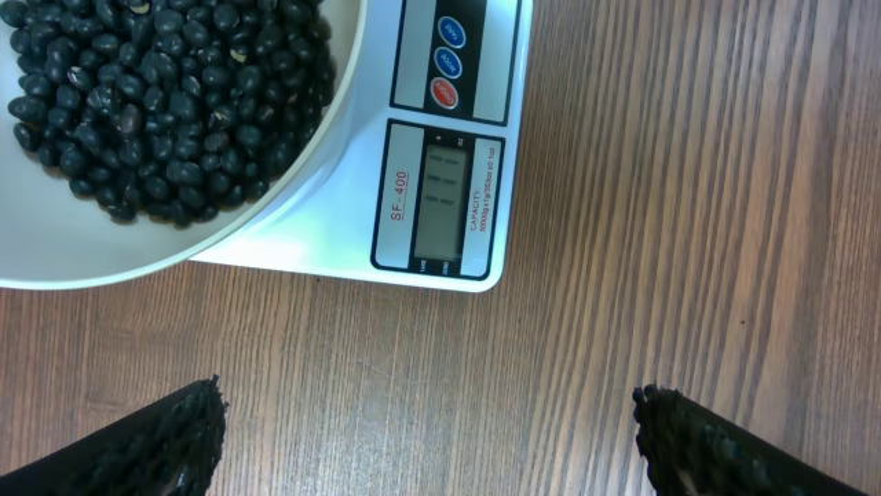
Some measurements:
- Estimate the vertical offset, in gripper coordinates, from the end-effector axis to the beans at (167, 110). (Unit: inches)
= 1.8 up
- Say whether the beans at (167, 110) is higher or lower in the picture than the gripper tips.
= Higher
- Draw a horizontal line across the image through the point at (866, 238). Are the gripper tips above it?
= No
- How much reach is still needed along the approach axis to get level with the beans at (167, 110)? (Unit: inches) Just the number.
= 3.9
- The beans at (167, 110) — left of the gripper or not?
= Yes
